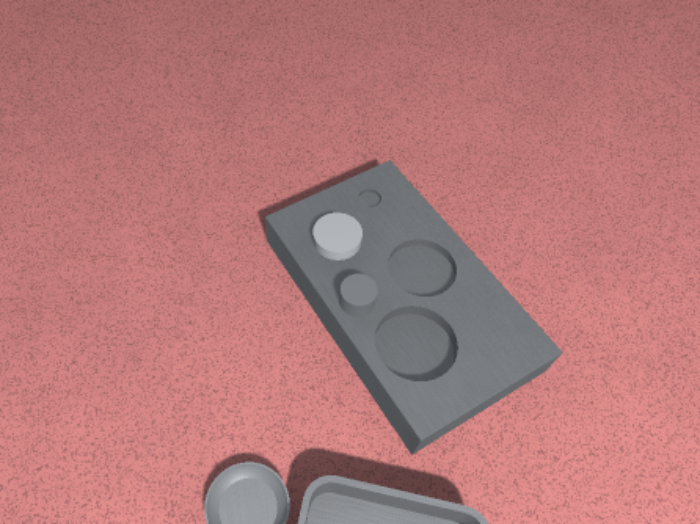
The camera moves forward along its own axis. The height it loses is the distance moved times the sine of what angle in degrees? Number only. 56
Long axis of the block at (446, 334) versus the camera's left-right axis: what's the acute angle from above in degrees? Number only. 57
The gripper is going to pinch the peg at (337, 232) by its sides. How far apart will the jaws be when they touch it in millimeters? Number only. 35
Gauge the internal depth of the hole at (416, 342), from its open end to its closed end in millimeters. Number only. 11
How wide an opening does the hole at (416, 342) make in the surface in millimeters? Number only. 54
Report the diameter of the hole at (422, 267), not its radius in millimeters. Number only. 48
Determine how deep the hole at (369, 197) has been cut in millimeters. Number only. 4
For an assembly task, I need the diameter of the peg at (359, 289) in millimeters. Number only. 25
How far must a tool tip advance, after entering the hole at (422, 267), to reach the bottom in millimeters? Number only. 8
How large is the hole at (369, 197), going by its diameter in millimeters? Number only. 18
